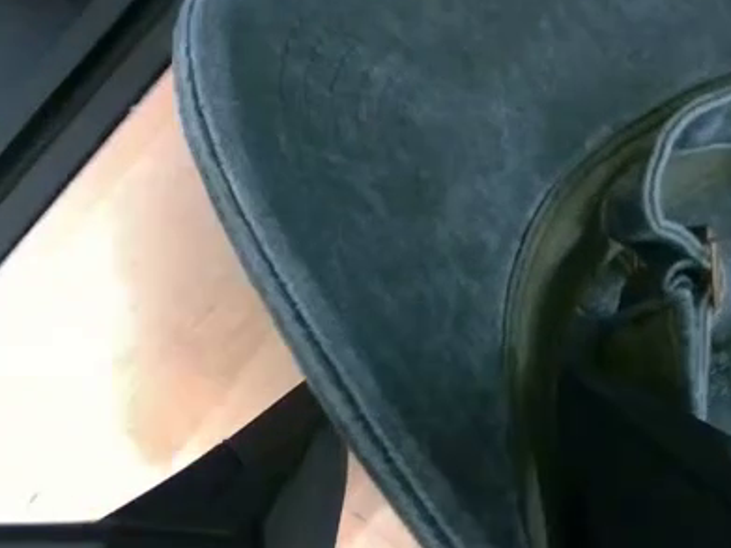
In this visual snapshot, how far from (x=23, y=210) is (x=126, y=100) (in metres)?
0.030

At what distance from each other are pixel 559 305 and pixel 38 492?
0.113 meters

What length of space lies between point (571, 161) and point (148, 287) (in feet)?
0.297

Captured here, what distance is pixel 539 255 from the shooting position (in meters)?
0.115

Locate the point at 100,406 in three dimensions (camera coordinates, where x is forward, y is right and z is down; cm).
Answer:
(13.0, -5.5, 2.8)

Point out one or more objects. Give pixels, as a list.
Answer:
- brim (430, 462)

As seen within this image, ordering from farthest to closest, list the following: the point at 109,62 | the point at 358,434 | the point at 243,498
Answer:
the point at 109,62 → the point at 358,434 → the point at 243,498

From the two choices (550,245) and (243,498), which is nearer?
(243,498)

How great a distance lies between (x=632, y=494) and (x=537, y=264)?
1.93 inches

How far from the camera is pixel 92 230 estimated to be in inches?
5.08

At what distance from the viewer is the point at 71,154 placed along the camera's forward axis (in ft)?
0.416

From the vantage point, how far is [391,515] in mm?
135

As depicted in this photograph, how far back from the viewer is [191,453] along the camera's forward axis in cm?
13.1

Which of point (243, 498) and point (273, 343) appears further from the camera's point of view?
point (273, 343)

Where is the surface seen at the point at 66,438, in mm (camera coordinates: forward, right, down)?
(129, -62, 34)

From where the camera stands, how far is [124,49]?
0.418 feet

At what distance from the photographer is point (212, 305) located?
5.17 inches

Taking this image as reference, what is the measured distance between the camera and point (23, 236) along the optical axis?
128mm
